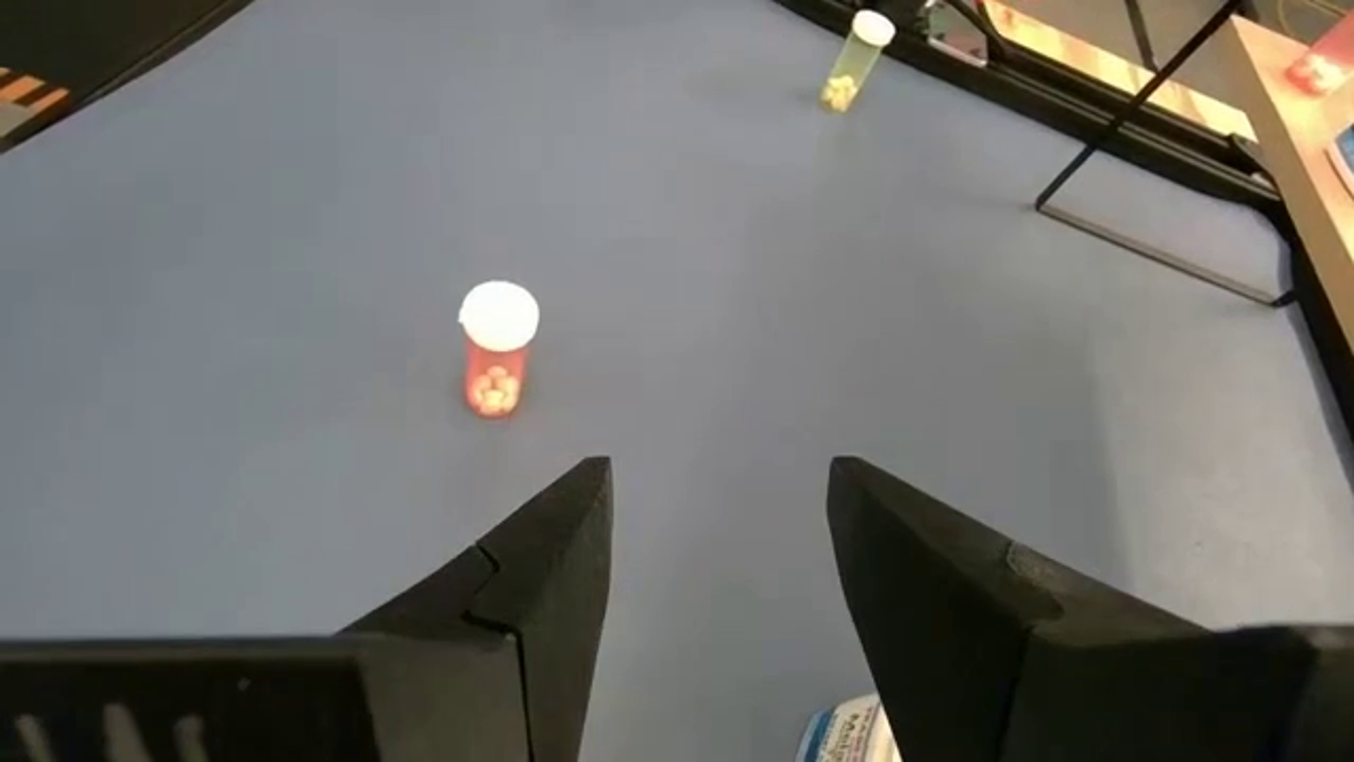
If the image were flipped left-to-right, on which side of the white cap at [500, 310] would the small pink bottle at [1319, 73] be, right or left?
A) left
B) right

A) left

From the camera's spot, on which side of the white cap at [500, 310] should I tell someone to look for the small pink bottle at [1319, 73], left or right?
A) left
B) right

B) right

